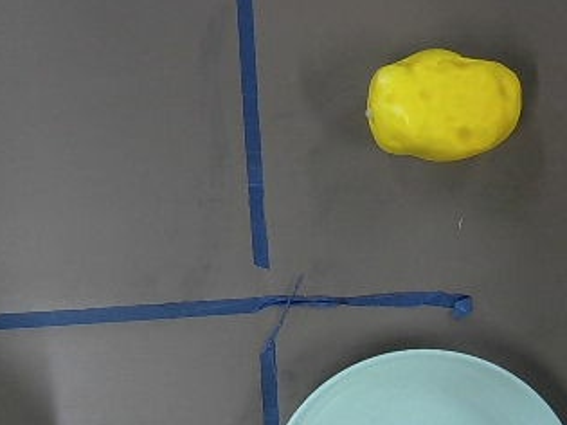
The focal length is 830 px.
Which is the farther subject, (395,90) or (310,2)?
(310,2)

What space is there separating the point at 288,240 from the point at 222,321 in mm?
68

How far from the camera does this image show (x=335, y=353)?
539 mm

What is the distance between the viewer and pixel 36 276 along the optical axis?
0.54 m

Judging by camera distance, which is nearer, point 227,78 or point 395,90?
point 395,90

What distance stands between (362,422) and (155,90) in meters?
0.25

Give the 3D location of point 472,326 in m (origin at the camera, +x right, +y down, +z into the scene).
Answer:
(0.122, 0.074, 0.540)

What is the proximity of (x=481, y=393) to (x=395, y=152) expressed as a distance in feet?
0.53

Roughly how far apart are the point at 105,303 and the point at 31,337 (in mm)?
53

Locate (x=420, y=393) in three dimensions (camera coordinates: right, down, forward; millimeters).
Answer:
(87, 115, 529)

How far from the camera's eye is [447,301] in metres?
0.54

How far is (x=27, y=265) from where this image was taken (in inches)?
21.06

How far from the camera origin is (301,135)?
1.755 ft

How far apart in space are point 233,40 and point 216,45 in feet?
0.04

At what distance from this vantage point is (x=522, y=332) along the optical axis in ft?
1.77

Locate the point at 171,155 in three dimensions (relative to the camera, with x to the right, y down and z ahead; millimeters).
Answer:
(-72, -36, 534)

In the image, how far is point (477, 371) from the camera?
0.52 meters

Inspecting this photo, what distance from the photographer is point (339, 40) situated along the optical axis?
0.53m

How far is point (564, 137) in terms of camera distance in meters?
0.54

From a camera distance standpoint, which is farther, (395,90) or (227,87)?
(227,87)

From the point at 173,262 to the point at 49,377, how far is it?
111 mm
